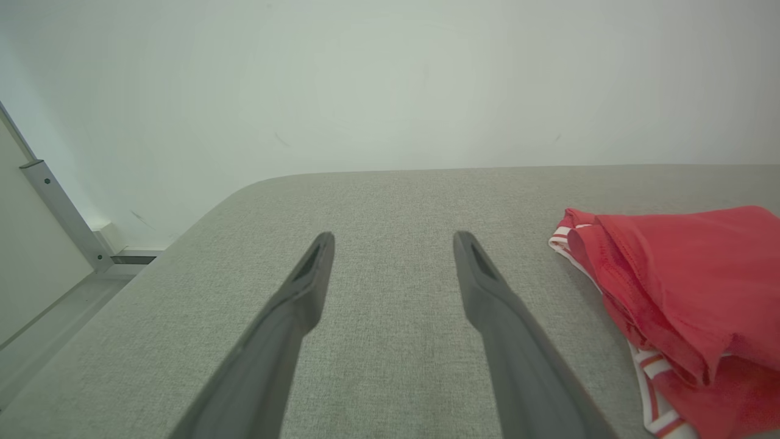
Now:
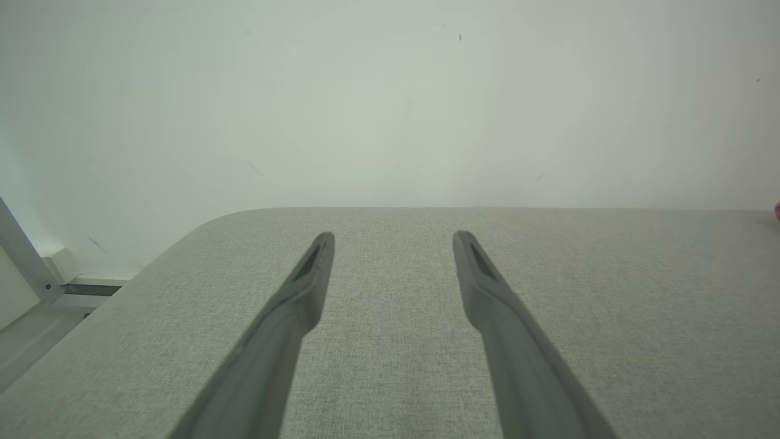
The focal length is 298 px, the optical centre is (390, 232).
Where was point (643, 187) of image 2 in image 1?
[664, 148]
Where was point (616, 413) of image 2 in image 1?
[612, 326]
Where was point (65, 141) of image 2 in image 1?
[106, 121]
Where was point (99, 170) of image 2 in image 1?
[138, 147]
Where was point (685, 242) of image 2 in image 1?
[699, 193]
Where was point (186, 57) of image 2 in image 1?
[214, 35]
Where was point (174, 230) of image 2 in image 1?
[208, 203]
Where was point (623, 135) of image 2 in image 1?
[644, 94]
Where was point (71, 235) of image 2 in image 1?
[116, 210]
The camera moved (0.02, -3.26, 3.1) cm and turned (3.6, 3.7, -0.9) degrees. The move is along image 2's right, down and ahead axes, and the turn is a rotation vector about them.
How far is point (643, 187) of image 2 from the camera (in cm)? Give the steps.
Same point in image 1: (664, 148)
Lens distortion: too large to triangulate
Estimated depth ≈ 60.7 cm
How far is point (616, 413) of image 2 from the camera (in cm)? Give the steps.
Same point in image 1: (612, 326)
Lens distortion: too large to triangulate
Estimated depth ≈ 18.1 cm
